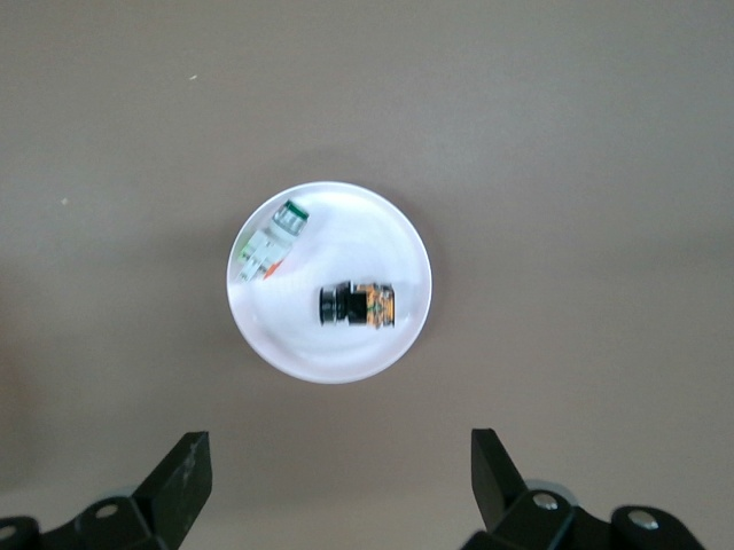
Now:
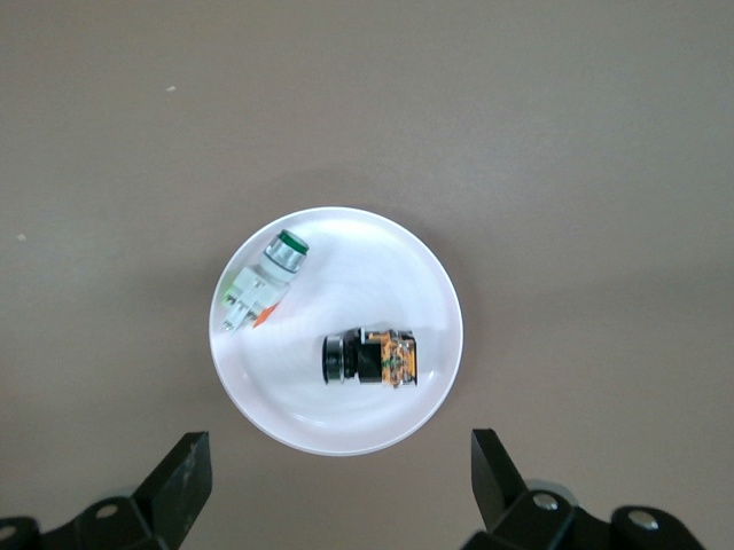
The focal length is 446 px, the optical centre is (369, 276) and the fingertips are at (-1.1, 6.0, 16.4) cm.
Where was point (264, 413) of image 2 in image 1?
[271, 348]
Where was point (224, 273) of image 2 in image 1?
[239, 234]
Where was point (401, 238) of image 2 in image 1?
[384, 209]
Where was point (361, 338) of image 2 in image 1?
[351, 289]
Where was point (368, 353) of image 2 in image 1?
[356, 301]
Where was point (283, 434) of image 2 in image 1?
[287, 366]
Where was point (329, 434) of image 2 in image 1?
[324, 365]
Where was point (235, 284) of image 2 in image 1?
[249, 244]
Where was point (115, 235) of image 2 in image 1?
[145, 201]
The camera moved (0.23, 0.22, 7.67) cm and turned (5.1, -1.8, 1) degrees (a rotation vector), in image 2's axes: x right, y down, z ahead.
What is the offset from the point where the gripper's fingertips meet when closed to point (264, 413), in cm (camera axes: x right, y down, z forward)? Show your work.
In image 1: (271, 348)
Lens distortion: small
Corrected for the turn = (271, 348) rotated by (-5.1, 1.8, -1) degrees = (286, 390)
Disparity in y = 390 − 413 = -23 px
Pixels from centre = 390 − 276 = 114 px
Depth = (focal length × move down − pixels from centre × move ahead) ÷ disparity = (446 × 0.22 − 114 × 7.67) ÷ (-23) = (98.12 − 874.38) ÷ (-23) = -776.26 ÷ (-23) = 33.8 cm
Right of the camera = (x − centre x) × depth ÷ focal length = (264 − 369) × 33.8 ÷ 446 = -8.0 cm
Down from the camera = (y − centre y) × depth ÷ focal length = (413 − 276) × 33.8 ÷ 446 = 10.4 cm
Offset = (right, down, depth) − fingertips = (-8.0, 10.4, 33.8) − (-1.1, 6.0, 16.4) = (-6.9, 4.4, 17.4) cm
Would closing now pinch that exact spot? no
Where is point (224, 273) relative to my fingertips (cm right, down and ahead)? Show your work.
In image 1: (239, 234)
Lens distortion: small
Corrected for the turn = (239, 234) rotated by (-5.1, 1.8, -1) degrees = (254, 276)
Disparity in x = 254 − 224 = 30 px
Pixels from centre = 254 − 369 = -115 px
Depth = (focal length × move right − pixels from centre × move ahead) ÷ disparity = (446 × 0.23 − (-115) × 7.67) ÷ 30 = (102.58 − (-882.05)) ÷ 30 = 984.63 ÷ 30 = 32.8 cm
Right of the camera = (x − centre x) × depth ÷ focal length = (224 − 369) × 32.8 ÷ 446 = -10.7 cm
Down from the camera = (y − centre y) × depth ÷ focal length = (273 − 276) × 32.8 ÷ 446 = -0.2 cm
Offset = (right, down, depth) − fingertips = (-10.7, -0.2, 32.8) − (-1.1, 6.0, 16.4) = (-9.6, -6.2, 16.4) cm
Would closing now pinch that exact spot? no
